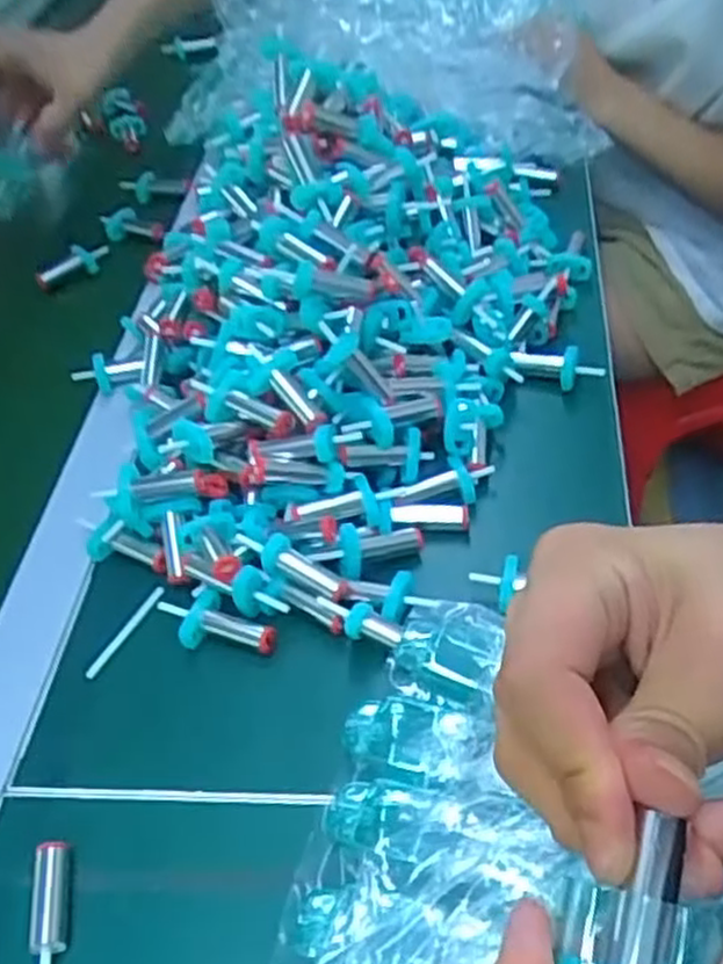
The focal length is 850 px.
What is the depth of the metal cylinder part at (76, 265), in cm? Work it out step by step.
Edges: (35, 278), (109, 251)
True span: about 6.3 cm
Span in pixels = sqrt((109 - 35)^2 + (278 - 251)^2) = 79 px
Distance = focal length * true span / span in pixels = 850 * 6.3 / 79 = 67.8 cm
